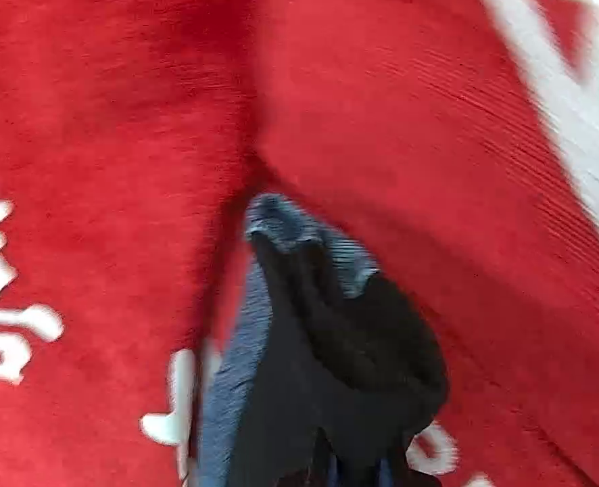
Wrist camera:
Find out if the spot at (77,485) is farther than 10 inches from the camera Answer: Yes.
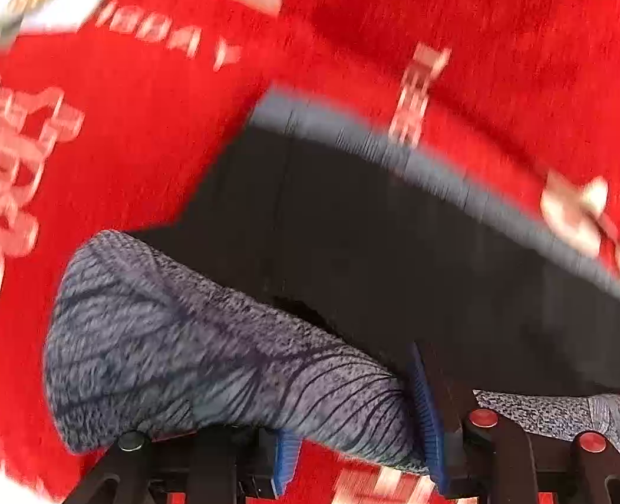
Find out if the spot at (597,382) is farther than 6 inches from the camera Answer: Yes.
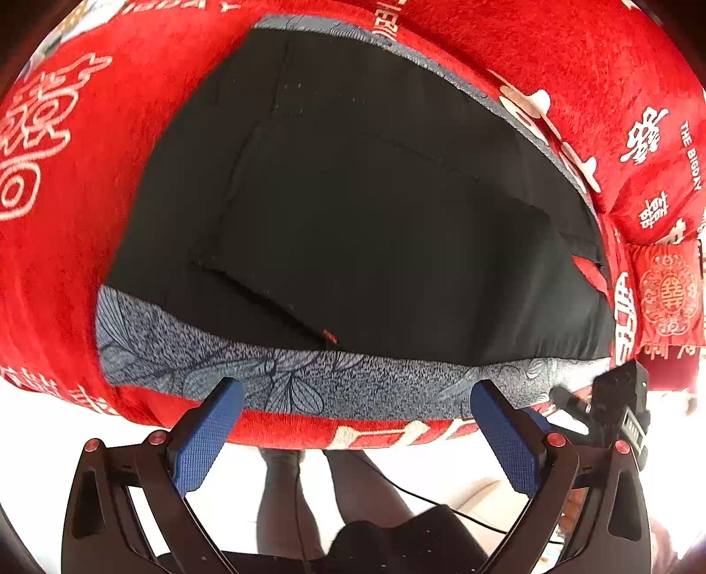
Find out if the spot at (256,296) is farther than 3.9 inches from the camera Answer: Yes.
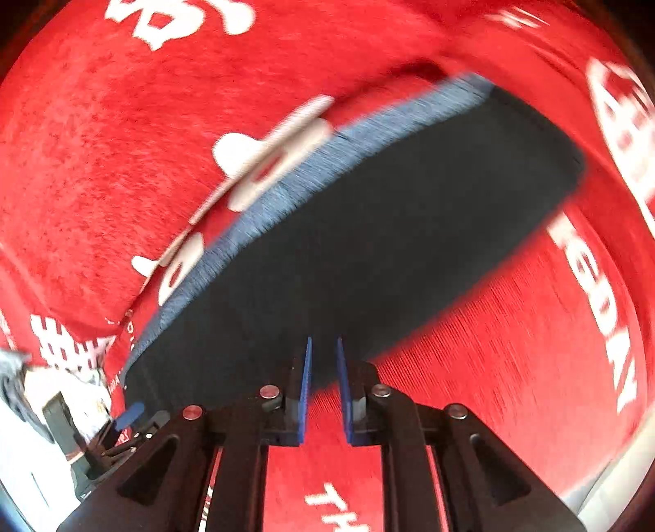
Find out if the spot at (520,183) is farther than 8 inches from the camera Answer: No.
